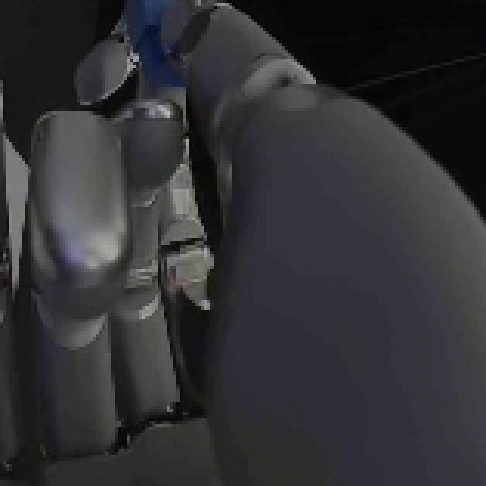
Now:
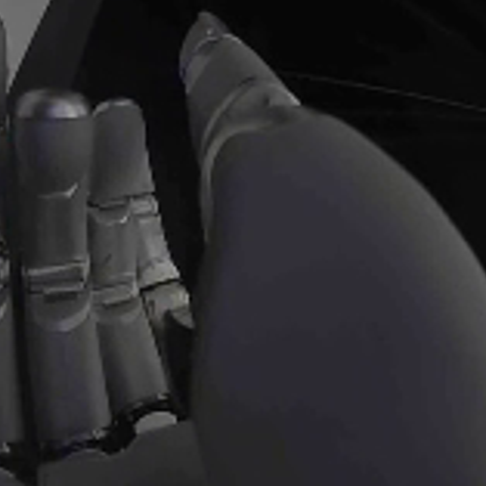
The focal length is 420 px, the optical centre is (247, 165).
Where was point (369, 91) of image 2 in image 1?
[378, 87]
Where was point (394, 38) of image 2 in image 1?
[388, 23]
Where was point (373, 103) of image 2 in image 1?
[384, 98]
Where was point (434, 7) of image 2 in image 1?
out of view
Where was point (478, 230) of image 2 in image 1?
out of view
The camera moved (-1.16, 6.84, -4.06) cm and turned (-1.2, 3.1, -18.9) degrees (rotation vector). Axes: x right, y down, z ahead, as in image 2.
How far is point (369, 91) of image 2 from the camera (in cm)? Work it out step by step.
Match in image 1: (378, 87)
Lens distortion: too large to triangulate
Depth: about 86.9 cm
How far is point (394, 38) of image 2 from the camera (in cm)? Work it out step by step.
Match in image 1: (388, 23)
Lens distortion: too large to triangulate
Depth: about 85.6 cm
